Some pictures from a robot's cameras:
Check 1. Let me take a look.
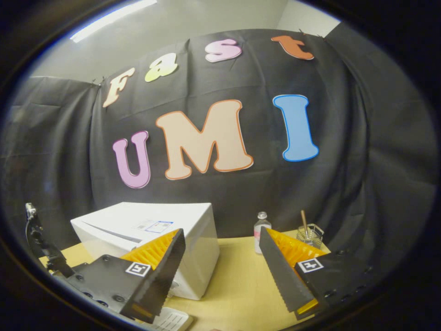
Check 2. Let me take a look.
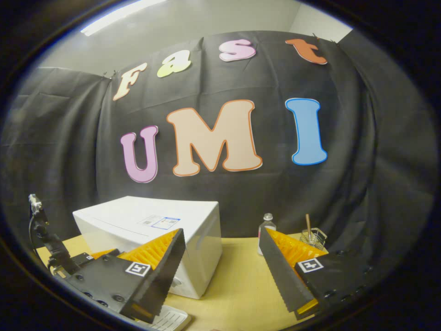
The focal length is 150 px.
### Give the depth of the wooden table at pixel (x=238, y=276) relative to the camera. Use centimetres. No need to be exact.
33 cm, roughly.

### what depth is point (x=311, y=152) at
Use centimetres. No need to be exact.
49 cm.

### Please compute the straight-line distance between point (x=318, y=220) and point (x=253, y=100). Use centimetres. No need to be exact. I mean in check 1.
Just about 65 cm.

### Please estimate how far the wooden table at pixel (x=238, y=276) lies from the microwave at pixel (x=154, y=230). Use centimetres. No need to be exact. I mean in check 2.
Somewhere around 31 cm.

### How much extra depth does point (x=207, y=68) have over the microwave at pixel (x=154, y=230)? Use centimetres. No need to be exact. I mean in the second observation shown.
I'd say 31 cm.

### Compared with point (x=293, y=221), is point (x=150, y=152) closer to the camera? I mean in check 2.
no

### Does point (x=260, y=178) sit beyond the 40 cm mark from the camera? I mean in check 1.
yes

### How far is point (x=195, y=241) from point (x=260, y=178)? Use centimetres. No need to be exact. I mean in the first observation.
It comes to 35 cm.

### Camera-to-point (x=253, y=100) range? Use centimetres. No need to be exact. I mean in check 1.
About 53 cm from the camera.

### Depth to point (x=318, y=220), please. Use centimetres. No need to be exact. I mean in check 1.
Point (x=318, y=220) sits about 52 cm away.

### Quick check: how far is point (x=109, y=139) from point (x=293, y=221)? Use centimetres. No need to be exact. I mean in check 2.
Roughly 113 cm.

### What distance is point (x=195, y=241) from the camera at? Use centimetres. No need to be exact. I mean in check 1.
Around 30 cm.

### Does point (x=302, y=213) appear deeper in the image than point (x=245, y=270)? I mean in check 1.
yes

